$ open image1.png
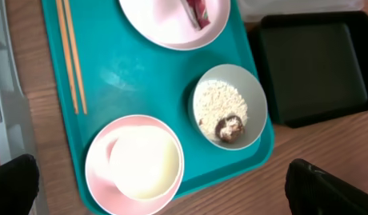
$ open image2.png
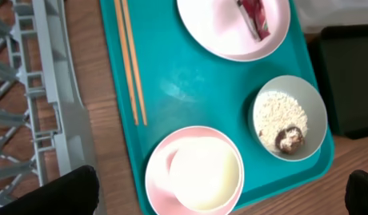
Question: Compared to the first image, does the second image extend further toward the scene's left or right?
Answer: left

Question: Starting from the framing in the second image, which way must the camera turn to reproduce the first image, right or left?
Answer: right

